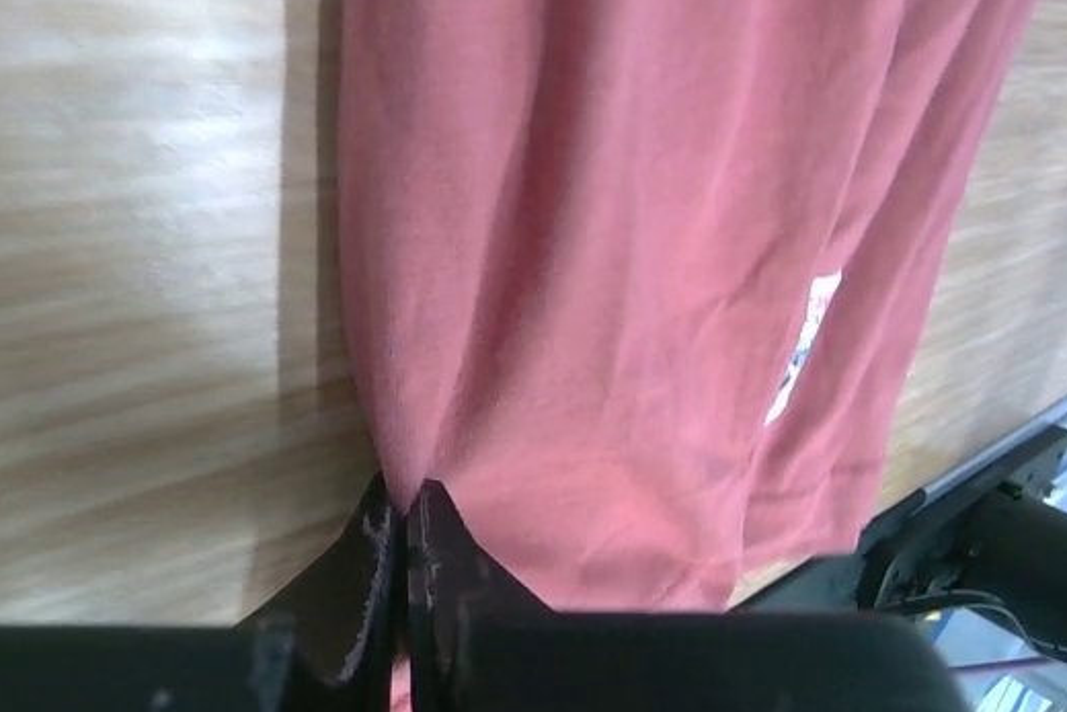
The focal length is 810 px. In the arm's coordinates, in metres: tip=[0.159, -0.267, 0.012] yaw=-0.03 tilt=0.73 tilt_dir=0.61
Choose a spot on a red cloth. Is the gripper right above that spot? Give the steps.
Red cloth: at (635, 113)
Spot straight below the gripper: (405, 491)
Gap right in the picture ≈ 0.046 m
Gap up in the picture ≈ 0.064 m
Picture right, in the arm's axes = (cos(yaw), sin(yaw)) = (cos(-0.03), sin(-0.03)) = (1.000, -0.030)
Picture up, in the arm's axes = (-sin(yaw), cos(yaw)) = (0.030, 1.000)
Move = gap right × picture right + gap up × picture up = 0.046 × (1.000, -0.030) + 0.064 × (0.030, 1.000) = (0.048, 0.063) m
Target = tip + move = (0.159, -0.267) + (0.048, 0.063) = (0.207, -0.204) m
Distance to move = √(0.048² + 0.063²) = 0.079 m
Lined up (within 0.02 m)? 0.079 ≥ 0.02, so no
